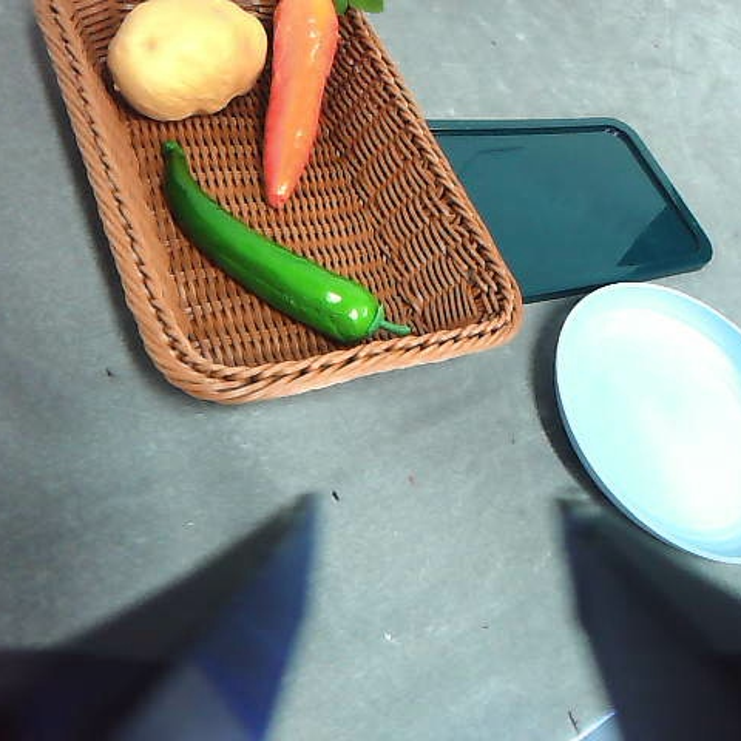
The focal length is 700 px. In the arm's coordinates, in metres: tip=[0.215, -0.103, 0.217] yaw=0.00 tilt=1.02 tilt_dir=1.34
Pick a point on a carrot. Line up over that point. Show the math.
Carrot: pixel (298, 91)
Going straight down, the gripper lands at: (265, 710)
Error right in the picture ~ -0.036 m (as if seen from straight overhead; perspective puts the point's pixel right of the landing spot)
Error up in the picture ~ 0.319 m
Picture right, in the arm's axes = (cos(yaw), sin(yaw)) = (cos(0.00), sin(0.00)) = (1.000, 0.000)
Picture up, in the arm's axes = (-sin(yaw), cos(yaw)) = (0.000, 1.000)
Move = error right * picture right + error up * picture up = -0.036 * (1.000, 0.000) + 0.319 * (0.000, 1.000) = (-0.036, 0.319) m
Target = tip + move = (0.215, -0.103) + (-0.036, 0.319) = (0.179, 0.216) m
Distance to move = sqrt((-0.036)**2 + 0.319**2) = 0.321 m
Lined up to begin with (within 0.02 m)? 0.321 >= 0.02, so no
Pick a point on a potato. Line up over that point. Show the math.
Potato: pixel (186, 53)
Going straight down, the gripper lands at: (265, 710)
Error right in the picture ~ -0.098 m
Error up in the picture ~ 0.309 m
Picture right, in the arm's axes = (cos(yaw), sin(yaw)) = (cos(0.00), sin(0.00)) = (1.000, 0.000)
Picture up, in the arm's axes = (-sin(yaw), cos(yaw)) = (0.000, 1.000)
Move = error right * picture right + error up * picture up = -0.098 * (1.000, 0.000) + 0.309 * (0.000, 1.000) = (-0.098, 0.309) m
Target = tip + move = (0.215, -0.103) + (-0.098, 0.309) = (0.117, 0.206) m
Distance to move = sqrt((-0.098)**2 + 0.309**2) = 0.324 m
Lined up to begin with (within 0.02 m)? 0.324 >= 0.02, so no
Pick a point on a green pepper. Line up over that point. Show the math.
Green pepper: pixel (263, 267)
Going straight down, the gripper lands at: (265, 710)
Error right in the picture ~ -0.036 m
Error up in the picture ~ 0.197 m
Picture right, in the arm's axes = (cos(yaw), sin(yaw)) = (cos(0.00), sin(0.00)) = (1.000, 0.000)
Picture up, in the arm's axes = (-sin(yaw), cos(yaw)) = (0.000, 1.000)
Move = error right * picture right + error up * picture up = -0.036 * (1.000, 0.000) + 0.197 * (0.000, 1.000) = (-0.036, 0.197) m
Target = tip + move = (0.215, -0.103) + (-0.036, 0.197) = (0.179, 0.094) m
Distance to move = sqrt((-0.036)**2 + 0.197**2) = 0.200 m
Lined up to begin with (within 0.02 m)? 0.200 >= 0.02, so no
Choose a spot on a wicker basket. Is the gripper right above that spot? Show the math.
Wicker basket: pixel (453, 232)
Going straight down, the gripper lands at: (265, 710)
Error right in the picture ~ 0.061 m
Error up in the picture ~ 0.239 m
Picture right, in the arm's axes = (cos(yaw), sin(yaw)) = (cos(0.00), sin(0.00)) = (1.000, 0.000)
Picture up, in the arm's axes = (-sin(yaw), cos(yaw)) = (0.000, 1.000)
Move = error right * picture right + error up * picture up = 0.061 * (1.000, 0.000) + 0.239 * (0.000, 1.000) = (0.061, 0.239) m
Target = tip + move = (0.215, -0.103) + (0.061, 0.239) = (0.276, 0.136) m
Distance to move = sqrt(0.061**2 + 0.239**2) = 0.247 m
Lined up (within 0.02 m)? 0.247 >= 0.02, so no
